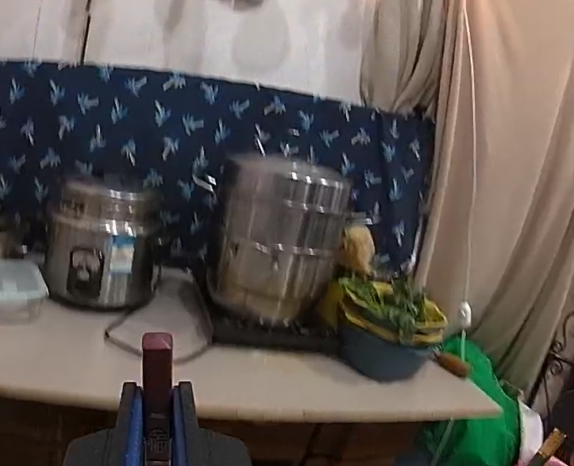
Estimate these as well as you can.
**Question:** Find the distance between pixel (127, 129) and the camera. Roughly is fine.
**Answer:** 114 cm

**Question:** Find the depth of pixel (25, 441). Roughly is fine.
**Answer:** 76 cm

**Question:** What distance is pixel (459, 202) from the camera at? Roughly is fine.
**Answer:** 130 cm

